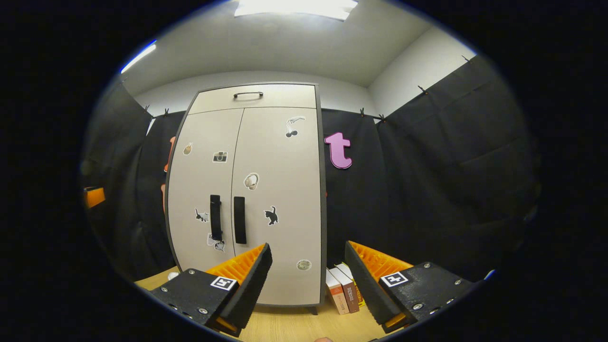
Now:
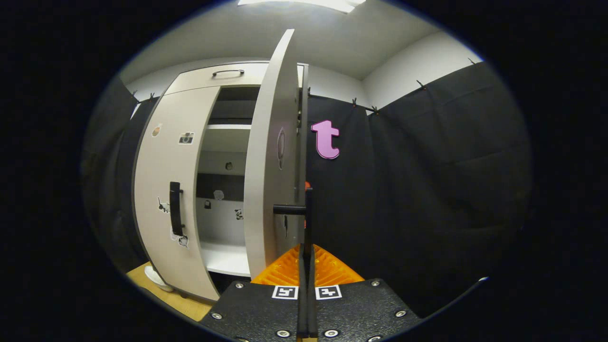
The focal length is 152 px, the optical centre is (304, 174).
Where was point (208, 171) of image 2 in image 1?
hidden
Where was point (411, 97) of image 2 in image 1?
[414, 103]
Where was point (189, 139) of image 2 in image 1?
[223, 158]
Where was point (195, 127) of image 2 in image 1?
[227, 146]
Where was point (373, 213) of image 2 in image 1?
[386, 216]
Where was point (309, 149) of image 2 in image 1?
[326, 161]
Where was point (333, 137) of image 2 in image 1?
[345, 147]
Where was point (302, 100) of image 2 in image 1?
[318, 118]
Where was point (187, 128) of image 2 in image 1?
[219, 148]
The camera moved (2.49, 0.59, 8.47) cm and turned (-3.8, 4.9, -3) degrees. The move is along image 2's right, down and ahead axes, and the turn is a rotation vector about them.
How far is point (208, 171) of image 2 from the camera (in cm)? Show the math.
Match in image 1: hidden, so can't triangulate
Depth by eye: about 62.4 cm
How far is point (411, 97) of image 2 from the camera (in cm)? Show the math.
Match in image 1: (414, 103)
Lens distortion: too large to triangulate
Depth by eye: about 73.5 cm
